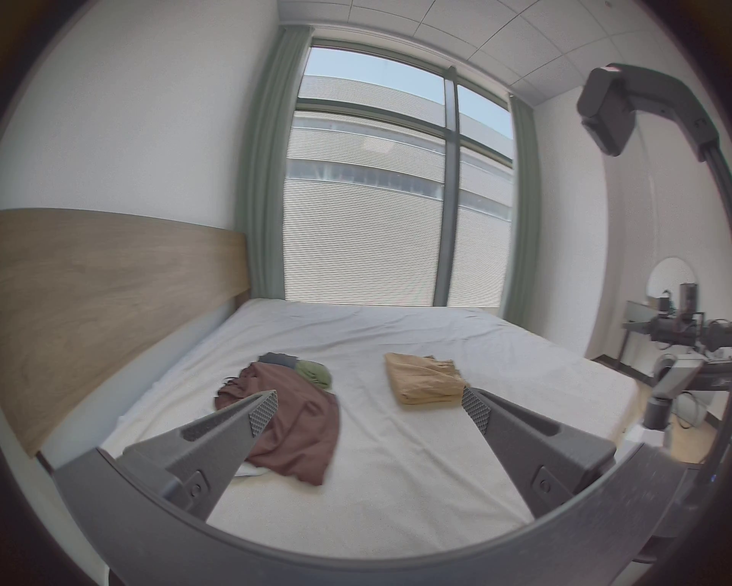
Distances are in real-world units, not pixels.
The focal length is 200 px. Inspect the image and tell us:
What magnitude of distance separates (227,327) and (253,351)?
0.907 ft

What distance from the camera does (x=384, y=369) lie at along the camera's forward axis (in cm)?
68.2

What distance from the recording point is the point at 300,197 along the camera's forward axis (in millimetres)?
1392

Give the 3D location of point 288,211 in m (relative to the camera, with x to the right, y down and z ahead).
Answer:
(-0.599, -0.637, 1.390)

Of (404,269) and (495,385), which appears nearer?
(495,385)

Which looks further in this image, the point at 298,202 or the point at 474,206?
the point at 474,206

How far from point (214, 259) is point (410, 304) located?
4.998 ft

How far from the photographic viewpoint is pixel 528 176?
1.536 meters

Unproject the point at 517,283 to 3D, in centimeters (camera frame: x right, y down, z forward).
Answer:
(154.6, -10.7, 171.8)

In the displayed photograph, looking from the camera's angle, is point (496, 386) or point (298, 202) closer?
point (496, 386)

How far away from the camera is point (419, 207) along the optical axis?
1625mm

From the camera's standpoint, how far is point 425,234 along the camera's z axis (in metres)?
1.690

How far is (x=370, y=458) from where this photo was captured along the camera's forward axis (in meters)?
0.338

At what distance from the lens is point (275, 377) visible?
0.470 m

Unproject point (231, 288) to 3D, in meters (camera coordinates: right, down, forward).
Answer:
(-0.791, -0.035, 1.022)

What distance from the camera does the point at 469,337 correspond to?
1.009 meters

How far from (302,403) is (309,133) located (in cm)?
182.1

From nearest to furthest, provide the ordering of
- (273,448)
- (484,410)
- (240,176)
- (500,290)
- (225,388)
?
(484,410)
(273,448)
(225,388)
(240,176)
(500,290)

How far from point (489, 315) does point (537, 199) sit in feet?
4.790

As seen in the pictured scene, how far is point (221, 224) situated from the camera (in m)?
0.989

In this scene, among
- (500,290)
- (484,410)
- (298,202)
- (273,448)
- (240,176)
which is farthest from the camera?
(500,290)

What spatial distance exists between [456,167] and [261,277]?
186.9 cm

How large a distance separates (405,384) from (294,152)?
1.728 meters
